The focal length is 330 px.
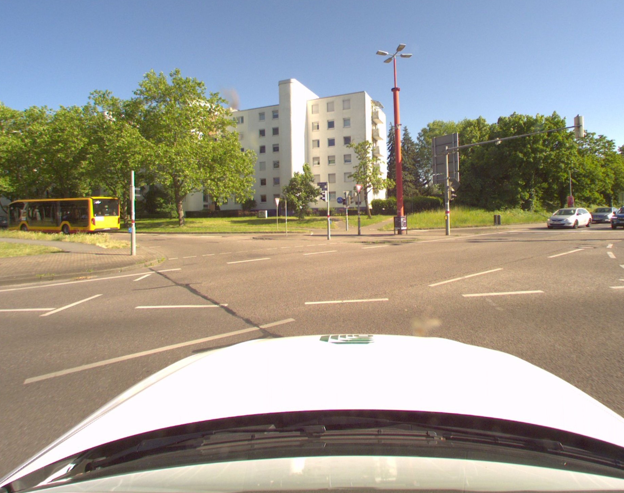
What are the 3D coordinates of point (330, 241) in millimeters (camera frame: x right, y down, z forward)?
(1180, -364, 19313)

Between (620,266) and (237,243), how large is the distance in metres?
16.7

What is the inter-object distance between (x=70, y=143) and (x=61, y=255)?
73.7ft

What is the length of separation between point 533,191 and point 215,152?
38682mm

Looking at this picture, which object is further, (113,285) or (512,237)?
(512,237)

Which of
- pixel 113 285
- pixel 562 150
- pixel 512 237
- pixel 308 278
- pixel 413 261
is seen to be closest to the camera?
pixel 308 278

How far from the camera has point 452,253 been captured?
11.6m

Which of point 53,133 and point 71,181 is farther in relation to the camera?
point 71,181

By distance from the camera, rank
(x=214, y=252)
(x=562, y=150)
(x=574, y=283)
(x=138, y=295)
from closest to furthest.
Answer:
(x=574, y=283) → (x=138, y=295) → (x=214, y=252) → (x=562, y=150)

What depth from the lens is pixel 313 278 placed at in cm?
825

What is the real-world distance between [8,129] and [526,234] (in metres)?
55.7

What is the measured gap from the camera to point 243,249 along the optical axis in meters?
15.8

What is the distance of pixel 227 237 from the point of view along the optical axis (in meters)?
24.5

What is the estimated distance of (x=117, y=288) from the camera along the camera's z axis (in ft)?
27.4

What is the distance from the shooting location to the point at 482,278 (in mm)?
6996

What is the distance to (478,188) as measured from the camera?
36996mm

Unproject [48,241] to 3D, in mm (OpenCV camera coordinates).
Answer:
(-16630, -452, 22729)

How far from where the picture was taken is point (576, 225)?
21.1m

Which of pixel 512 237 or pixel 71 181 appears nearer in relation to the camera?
pixel 512 237

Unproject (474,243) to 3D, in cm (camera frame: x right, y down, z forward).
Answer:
(760, -14, 1468)

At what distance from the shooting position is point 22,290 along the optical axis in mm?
8762

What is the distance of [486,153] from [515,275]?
3614 cm

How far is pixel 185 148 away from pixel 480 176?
33160 millimetres
